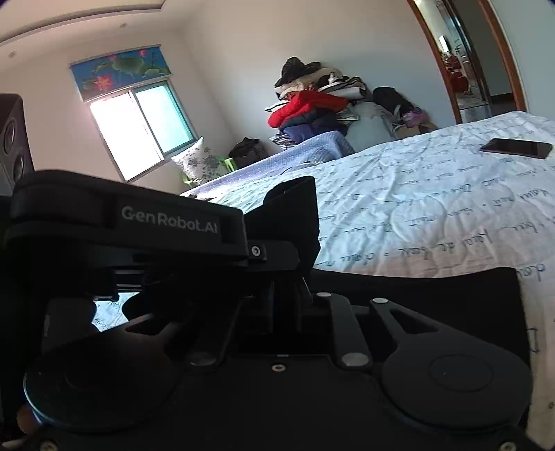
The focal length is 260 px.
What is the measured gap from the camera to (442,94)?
186.3cm

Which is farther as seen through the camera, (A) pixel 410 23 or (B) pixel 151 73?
(B) pixel 151 73

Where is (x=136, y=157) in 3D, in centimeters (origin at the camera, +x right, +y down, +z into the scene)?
(-145.3, -68.6, 228.5)

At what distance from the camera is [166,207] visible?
65mm

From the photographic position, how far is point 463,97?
290.7 cm

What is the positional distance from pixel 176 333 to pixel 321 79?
239.1 centimetres

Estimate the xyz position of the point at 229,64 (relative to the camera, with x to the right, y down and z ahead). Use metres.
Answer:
(-0.616, -1.962, 2.691)

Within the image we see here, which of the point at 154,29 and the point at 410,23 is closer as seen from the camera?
the point at 410,23

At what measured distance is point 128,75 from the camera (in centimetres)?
215.7

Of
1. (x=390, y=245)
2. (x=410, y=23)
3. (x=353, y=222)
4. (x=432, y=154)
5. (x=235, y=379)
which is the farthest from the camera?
(x=410, y=23)

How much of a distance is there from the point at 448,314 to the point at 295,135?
2.01 m

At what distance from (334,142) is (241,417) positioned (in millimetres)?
1259

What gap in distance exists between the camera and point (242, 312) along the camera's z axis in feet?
0.28

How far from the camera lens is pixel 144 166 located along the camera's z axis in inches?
92.29

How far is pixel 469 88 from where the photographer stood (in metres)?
2.93

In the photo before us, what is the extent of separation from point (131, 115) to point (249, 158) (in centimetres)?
147.0

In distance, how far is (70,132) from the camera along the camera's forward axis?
1706 millimetres
